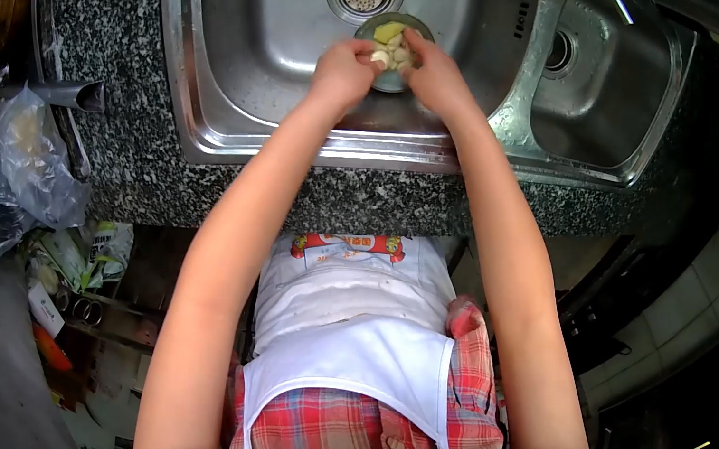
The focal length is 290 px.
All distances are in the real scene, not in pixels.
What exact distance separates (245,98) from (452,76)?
227 mm

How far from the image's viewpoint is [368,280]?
399mm

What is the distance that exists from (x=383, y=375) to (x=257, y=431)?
96mm

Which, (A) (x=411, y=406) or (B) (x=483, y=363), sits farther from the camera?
(B) (x=483, y=363)

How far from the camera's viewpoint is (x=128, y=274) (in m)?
0.750

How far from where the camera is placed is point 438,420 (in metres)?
0.168

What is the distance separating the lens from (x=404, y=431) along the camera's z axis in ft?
0.480

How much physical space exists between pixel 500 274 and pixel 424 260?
211mm

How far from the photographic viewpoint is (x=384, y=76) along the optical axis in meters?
0.367

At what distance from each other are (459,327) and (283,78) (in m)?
0.390

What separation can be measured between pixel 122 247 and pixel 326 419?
41.06 inches

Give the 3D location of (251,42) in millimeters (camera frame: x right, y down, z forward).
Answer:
(-150, -246, 323)

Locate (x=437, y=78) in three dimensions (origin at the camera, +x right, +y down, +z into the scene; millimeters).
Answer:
(81, -151, 269)

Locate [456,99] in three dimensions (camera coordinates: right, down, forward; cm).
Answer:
(9.7, -12.4, 26.2)

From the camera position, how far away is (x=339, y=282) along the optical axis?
39.8 cm

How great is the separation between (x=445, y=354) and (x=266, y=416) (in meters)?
0.157

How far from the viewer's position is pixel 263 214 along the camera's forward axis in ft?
0.791

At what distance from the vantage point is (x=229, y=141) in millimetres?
286

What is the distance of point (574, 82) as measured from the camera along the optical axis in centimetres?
39.2
